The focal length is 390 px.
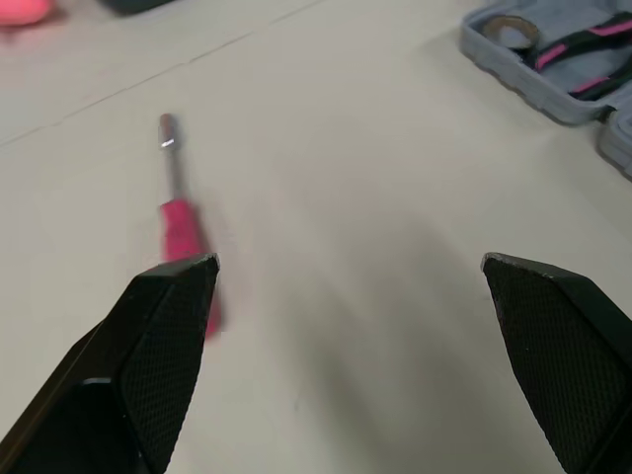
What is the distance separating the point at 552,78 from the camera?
0.842 ft

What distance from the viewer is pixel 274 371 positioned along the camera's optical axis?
0.607 feet

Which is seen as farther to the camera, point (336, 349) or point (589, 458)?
point (336, 349)

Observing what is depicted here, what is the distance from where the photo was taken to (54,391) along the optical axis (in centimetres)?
5.4

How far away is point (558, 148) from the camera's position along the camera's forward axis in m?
0.238

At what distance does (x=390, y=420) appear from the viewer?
0.168m

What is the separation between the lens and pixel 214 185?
247 millimetres

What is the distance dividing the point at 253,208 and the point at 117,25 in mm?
267

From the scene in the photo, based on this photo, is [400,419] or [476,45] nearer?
[400,419]

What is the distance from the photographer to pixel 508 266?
0.090 meters

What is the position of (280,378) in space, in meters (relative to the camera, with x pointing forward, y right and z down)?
(0.183, -0.017, 0.068)

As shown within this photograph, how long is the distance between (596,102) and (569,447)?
0.806 ft

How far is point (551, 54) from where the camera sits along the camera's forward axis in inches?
10.29

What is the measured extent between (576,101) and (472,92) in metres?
0.064

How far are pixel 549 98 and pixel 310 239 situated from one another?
17.7 centimetres

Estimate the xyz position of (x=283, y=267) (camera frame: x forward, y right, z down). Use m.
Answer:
(0.214, -0.018, 0.017)

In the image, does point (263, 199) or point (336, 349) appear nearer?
point (336, 349)

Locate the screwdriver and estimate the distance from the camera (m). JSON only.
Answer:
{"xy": [181, 223], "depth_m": 0.220}
